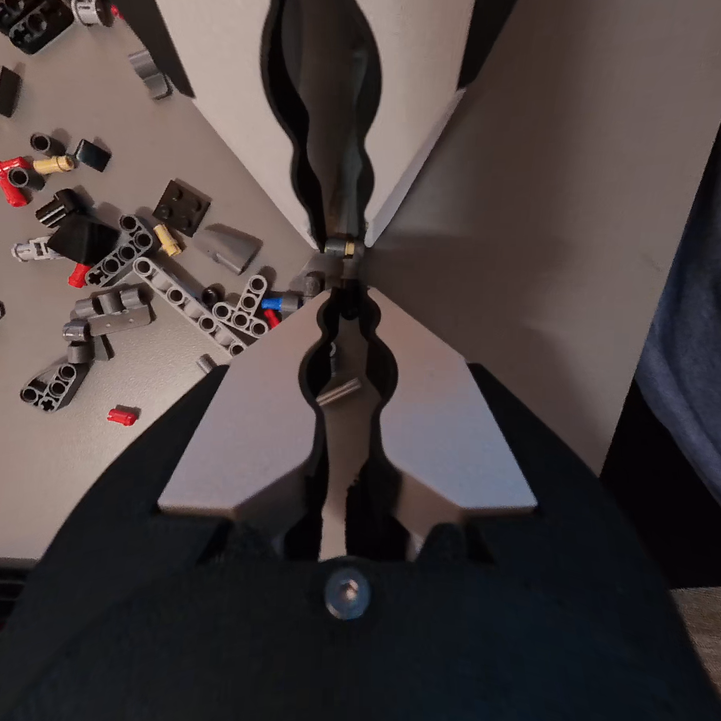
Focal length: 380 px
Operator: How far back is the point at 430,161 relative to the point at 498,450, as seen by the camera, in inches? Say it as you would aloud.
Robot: Three inches.
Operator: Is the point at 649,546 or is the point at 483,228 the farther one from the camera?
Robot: The point at 649,546.
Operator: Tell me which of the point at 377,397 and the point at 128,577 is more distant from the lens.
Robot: The point at 377,397.
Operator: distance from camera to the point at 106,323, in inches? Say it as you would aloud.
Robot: Six inches.
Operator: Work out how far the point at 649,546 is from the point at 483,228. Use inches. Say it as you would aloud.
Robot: Eleven inches.
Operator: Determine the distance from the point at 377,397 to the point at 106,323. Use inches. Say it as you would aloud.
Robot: Five inches.
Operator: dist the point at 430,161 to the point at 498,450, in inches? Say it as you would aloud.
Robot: Five inches.
